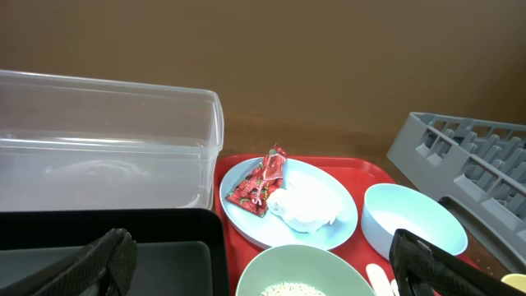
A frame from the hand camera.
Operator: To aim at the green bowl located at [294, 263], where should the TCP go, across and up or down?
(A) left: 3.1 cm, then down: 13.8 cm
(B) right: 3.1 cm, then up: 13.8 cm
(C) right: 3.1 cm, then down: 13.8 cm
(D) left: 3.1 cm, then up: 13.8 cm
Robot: C
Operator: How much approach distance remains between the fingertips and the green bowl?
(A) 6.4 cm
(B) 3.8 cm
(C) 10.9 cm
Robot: C
